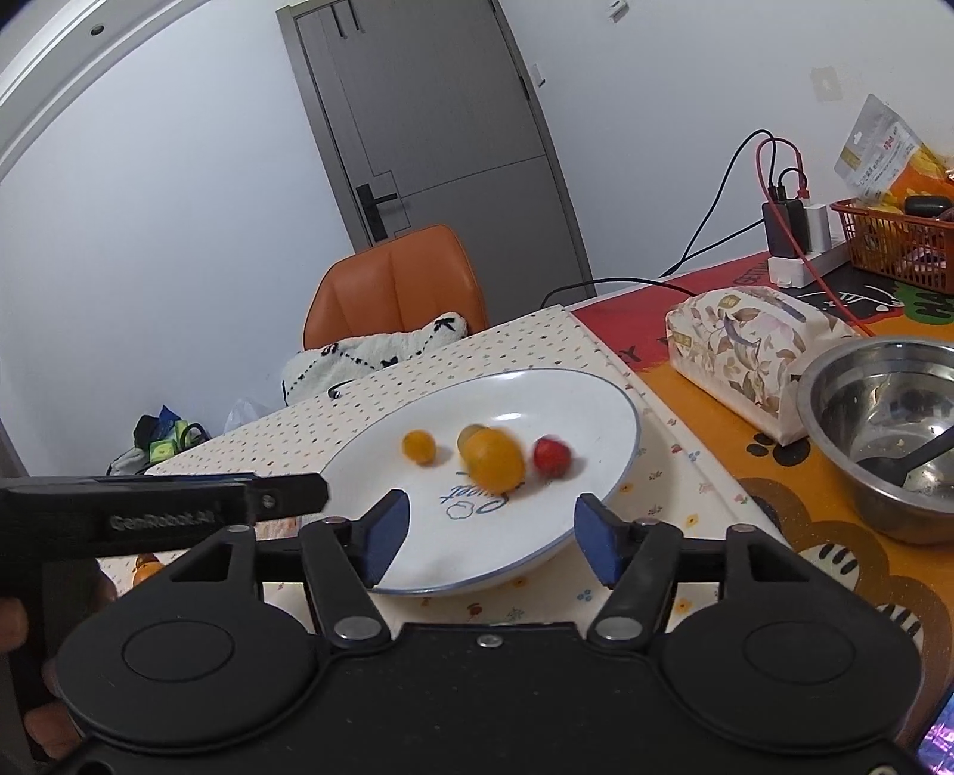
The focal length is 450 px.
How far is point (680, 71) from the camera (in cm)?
70.9
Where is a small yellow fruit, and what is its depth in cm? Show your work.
Pixel: (492, 456)
Endpoints: (481, 428), (506, 491)
Span in the image = √((506 − 481)² + (491 − 428)²) = 68 px
Real span ≈ 4.0 cm
Depth = focal length × real span / span in the image = 450 × 4.0 / 68 = 26.5 cm
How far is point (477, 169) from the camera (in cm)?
162.7
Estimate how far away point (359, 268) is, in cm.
103.9
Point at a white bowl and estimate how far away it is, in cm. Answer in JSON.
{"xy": [468, 536], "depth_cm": 24.1}
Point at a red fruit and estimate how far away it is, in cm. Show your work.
Pixel: (551, 456)
Endpoints: (552, 437), (552, 478)
Span in the image = 478 − 437 = 41 px
Real span ≈ 2.5 cm
Depth = focal length × real span / span in the image = 450 × 2.5 / 41 = 27.4 cm
